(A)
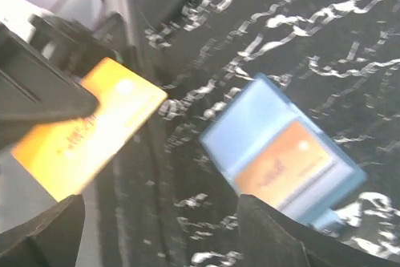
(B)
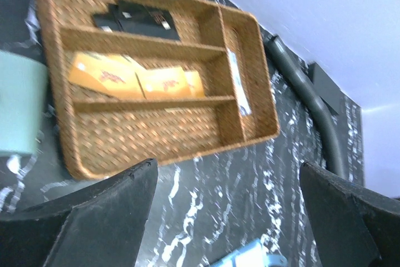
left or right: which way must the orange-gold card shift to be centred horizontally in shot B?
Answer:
Right.
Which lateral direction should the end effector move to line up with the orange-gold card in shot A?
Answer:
Left.
